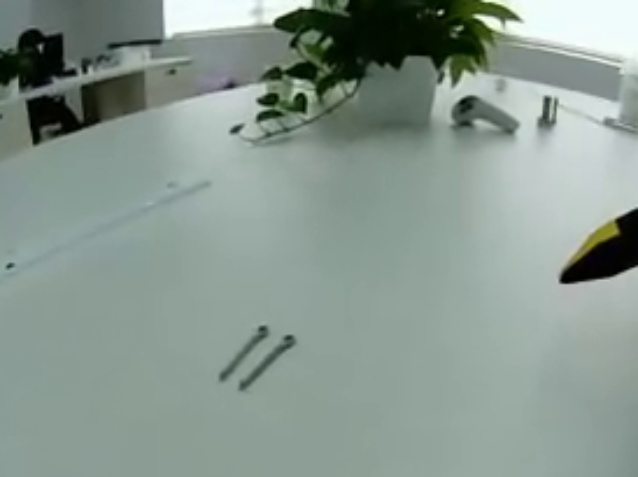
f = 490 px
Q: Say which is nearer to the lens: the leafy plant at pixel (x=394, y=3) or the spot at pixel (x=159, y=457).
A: the spot at pixel (x=159, y=457)
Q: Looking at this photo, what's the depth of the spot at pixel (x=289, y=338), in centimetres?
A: 29.7 cm
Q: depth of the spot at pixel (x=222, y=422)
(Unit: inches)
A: 9.3 in
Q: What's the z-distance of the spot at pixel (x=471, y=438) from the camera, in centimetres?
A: 22.2 cm
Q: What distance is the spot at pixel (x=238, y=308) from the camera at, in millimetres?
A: 333 mm
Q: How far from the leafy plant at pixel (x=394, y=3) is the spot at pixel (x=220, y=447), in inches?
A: 29.0 in
